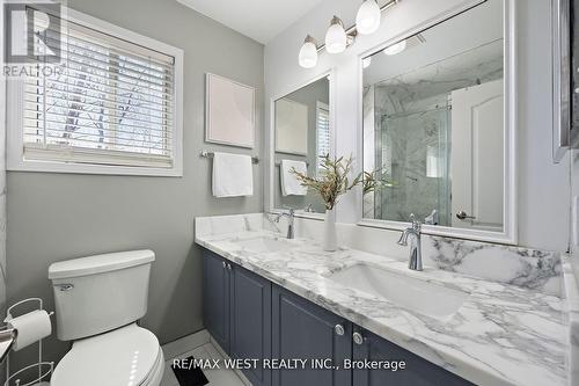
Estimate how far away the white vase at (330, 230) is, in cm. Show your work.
Endpoints: (330, 209), (330, 251)
Actual size ≈ 23.6 cm
Apparent size = 251 − 209 = 42 px
Focal length ≈ 240 px
Depth = focal length × actual size ÷ apparent size = 240 × 23.6 ÷ 42 = 134.9 cm
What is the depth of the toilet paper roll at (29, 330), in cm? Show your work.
Endpoints: (12, 347), (51, 333)
Actual size ≈ 17.0 cm
Apparent size = √((51 − 12)² + (347 − 333)²) = 41 px
Depth = focal length × actual size ÷ apparent size = 240 × 17.0 ÷ 41 = 99.5 cm
